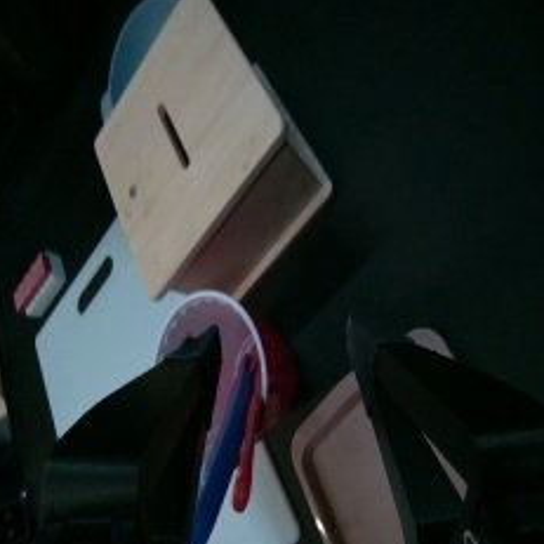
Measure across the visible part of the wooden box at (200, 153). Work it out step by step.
Real size ≈ 15.6 cm
Edges: (118, 209), (277, 103)
Apparent size = √((277 − 118)² + (209 − 103)²) = 191 px
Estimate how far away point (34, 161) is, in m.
0.59
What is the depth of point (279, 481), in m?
0.34
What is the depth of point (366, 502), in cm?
30.1
